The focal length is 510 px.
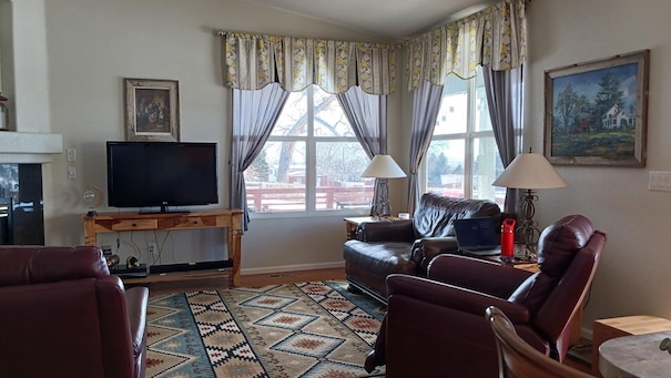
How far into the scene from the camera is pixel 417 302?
246 cm

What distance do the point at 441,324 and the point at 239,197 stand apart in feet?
11.2

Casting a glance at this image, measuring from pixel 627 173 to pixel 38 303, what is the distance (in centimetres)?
336

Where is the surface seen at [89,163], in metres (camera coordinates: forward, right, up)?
(4.94, -2.41, 0.25)

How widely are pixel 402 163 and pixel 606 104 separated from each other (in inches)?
116

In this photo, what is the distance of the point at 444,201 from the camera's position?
183 inches

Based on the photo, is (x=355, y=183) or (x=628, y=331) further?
(x=355, y=183)

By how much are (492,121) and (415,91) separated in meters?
1.45

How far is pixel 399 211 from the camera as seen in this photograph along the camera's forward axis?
6.31 meters

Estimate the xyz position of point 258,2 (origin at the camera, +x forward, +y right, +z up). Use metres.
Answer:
(5.39, -0.81, 1.98)

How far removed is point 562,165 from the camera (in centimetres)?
384

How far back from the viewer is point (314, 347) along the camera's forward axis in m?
3.41

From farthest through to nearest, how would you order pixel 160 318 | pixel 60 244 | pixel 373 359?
pixel 60 244, pixel 160 318, pixel 373 359

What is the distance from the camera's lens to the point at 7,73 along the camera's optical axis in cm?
435

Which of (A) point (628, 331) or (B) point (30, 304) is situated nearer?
(B) point (30, 304)

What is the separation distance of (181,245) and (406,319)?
134 inches

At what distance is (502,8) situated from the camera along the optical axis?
422cm

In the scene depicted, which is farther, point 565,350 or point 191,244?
point 191,244

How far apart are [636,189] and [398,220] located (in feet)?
7.18

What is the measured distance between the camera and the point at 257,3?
5410 mm

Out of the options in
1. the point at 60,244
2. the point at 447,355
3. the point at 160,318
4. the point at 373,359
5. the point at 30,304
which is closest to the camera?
the point at 30,304

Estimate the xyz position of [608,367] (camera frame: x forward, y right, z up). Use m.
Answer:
(1.51, 0.81, -0.53)

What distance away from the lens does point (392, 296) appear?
102 inches
